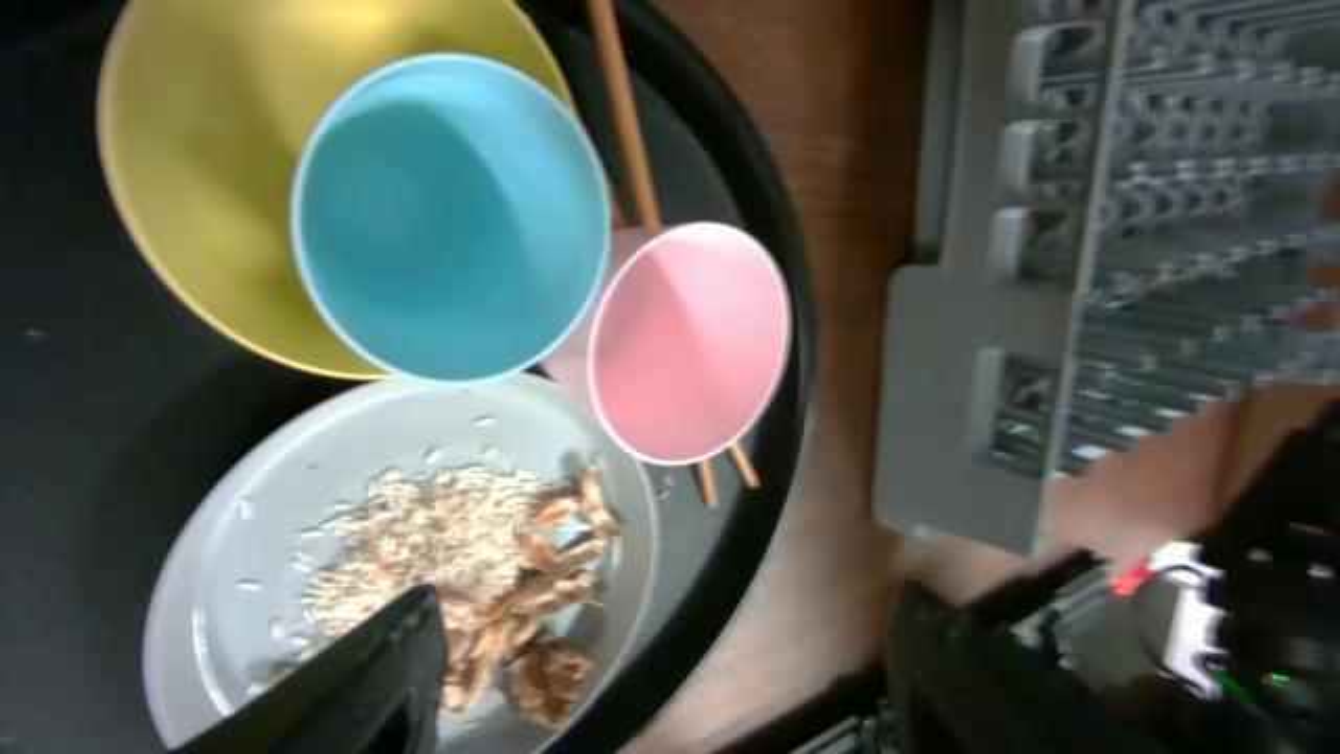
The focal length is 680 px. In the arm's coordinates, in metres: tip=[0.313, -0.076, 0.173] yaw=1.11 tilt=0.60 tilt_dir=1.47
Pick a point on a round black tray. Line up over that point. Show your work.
Round black tray: at (141, 401)
Where the gripper would land: (402, 370)
Gap right in the picture ~ -0.075 m
Gap up in the picture ~ -0.005 m
Picture right, in the arm's axes = (cos(yaw), sin(yaw)) = (cos(1.11), sin(1.11)) = (0.445, 0.896)
Picture up, in the arm's axes = (-sin(yaw), cos(yaw)) = (-0.896, 0.445)
Move = gap right * picture right + gap up * picture up = -0.075 * (0.445, 0.896) + (-0.005) * (-0.896, 0.445) = (-0.029, -0.069) m
Goal = tip + move = (0.313, -0.076) + (-0.029, -0.069) = (0.284, -0.145) m
Distance to move = sqrt((-0.029)**2 + (-0.069)**2) = 0.075 m
Lined up before moving (within 0.02 m)? 0.075 >= 0.02, so no
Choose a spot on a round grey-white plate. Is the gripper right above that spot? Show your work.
Round grey-white plate: at (415, 428)
Where the gripper would land: (402, 370)
Gap right in the picture ~ 0.005 m
Gap up in the picture ~ -0.026 m
Picture right, in the arm's axes = (cos(yaw), sin(yaw)) = (cos(1.11), sin(1.11)) = (0.445, 0.896)
Picture up, in the arm's axes = (-sin(yaw), cos(yaw)) = (-0.896, 0.445)
Move = gap right * picture right + gap up * picture up = 0.005 * (0.445, 0.896) + (-0.026) * (-0.896, 0.445) = (0.026, -0.007) m
Goal = tip + move = (0.313, -0.076) + (0.026, -0.007) = (0.339, -0.083) m
Distance to move = sqrt(0.026**2 + (-0.007)**2) = 0.027 m
Lined up (within 0.02 m)? 0.027 >= 0.02, so no
